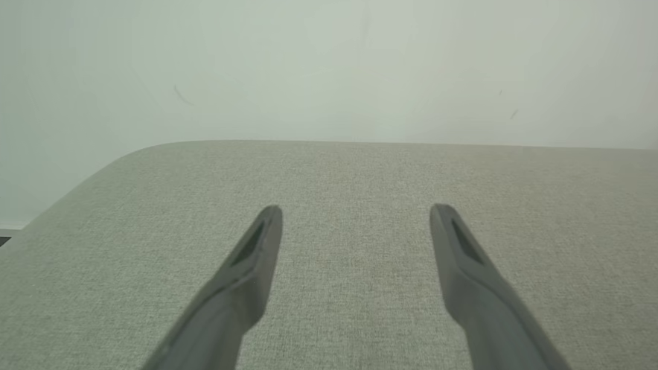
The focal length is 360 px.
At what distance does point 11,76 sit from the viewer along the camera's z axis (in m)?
0.647

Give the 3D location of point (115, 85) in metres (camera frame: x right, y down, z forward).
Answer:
(-0.366, -0.171, 0.647)

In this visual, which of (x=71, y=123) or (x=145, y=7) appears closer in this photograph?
(x=145, y=7)

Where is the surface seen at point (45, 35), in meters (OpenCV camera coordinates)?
(-0.464, -0.246, 0.614)

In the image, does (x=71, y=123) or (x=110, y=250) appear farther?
(x=71, y=123)

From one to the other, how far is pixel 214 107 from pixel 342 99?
22.4 centimetres

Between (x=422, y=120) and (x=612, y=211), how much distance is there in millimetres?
373

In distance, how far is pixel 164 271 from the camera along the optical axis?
27.1 centimetres

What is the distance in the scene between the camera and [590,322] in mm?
213

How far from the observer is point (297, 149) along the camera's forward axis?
1.524 ft

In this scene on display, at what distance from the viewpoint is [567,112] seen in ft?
2.044

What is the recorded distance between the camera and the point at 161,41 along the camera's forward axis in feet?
2.007

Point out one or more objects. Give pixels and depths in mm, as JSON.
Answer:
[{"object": "wall", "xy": [351, 34], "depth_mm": 593}]

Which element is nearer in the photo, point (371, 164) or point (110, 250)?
point (110, 250)

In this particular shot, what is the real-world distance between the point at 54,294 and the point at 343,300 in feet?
0.684

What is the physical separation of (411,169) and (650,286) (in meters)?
0.231

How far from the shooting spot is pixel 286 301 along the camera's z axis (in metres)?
0.239

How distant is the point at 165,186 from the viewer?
1.283 feet
